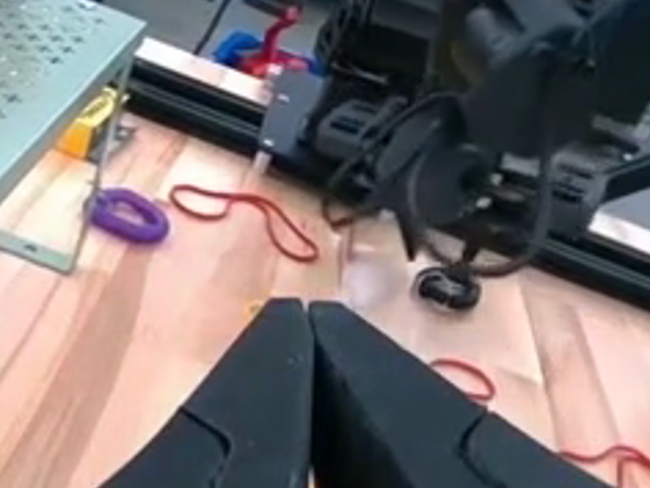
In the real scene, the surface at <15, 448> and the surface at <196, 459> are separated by 33.6 cm, point to point.
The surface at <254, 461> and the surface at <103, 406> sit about 36.6 cm from each other.
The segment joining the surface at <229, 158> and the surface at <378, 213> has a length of 12.4 cm.
